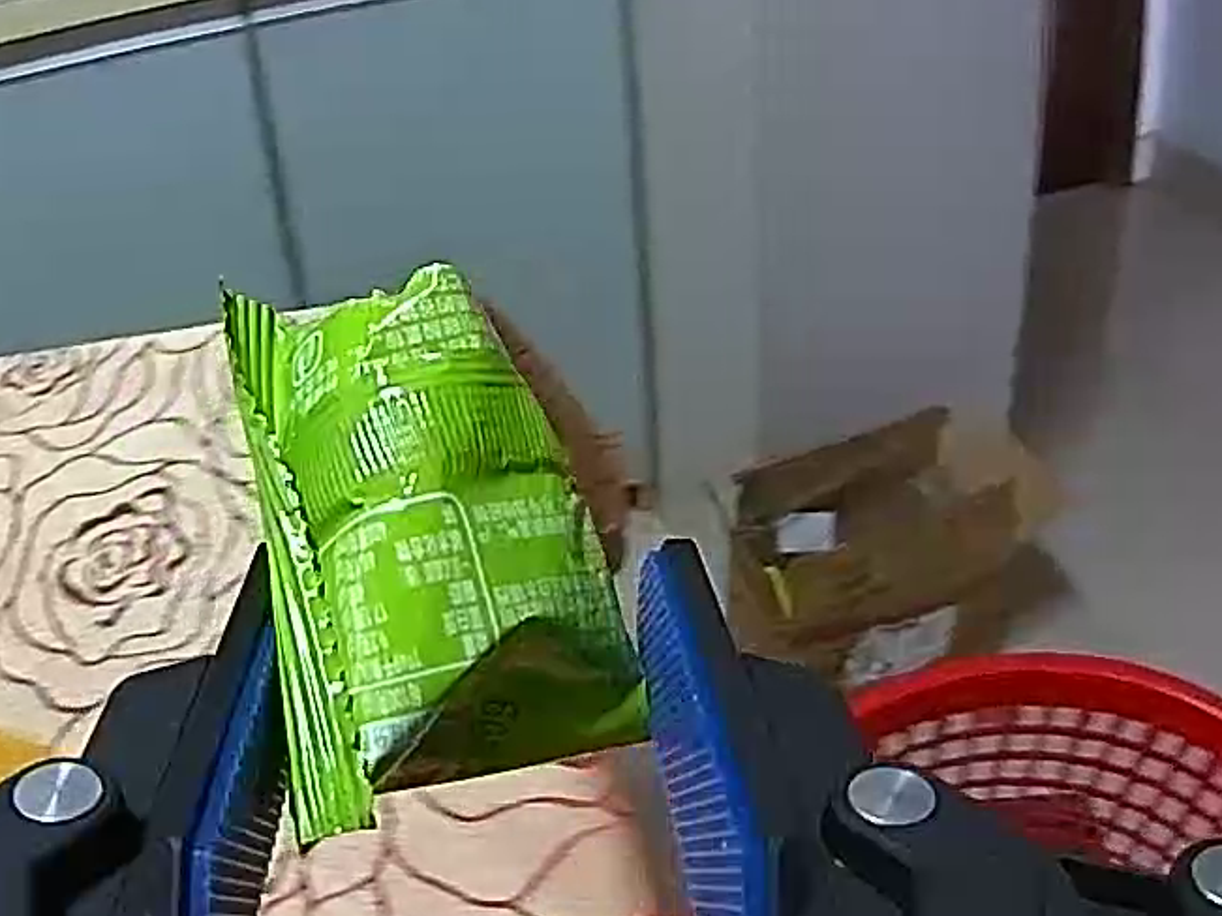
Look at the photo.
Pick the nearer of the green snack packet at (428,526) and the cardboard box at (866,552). green snack packet
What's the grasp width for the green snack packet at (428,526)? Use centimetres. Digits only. 3.1
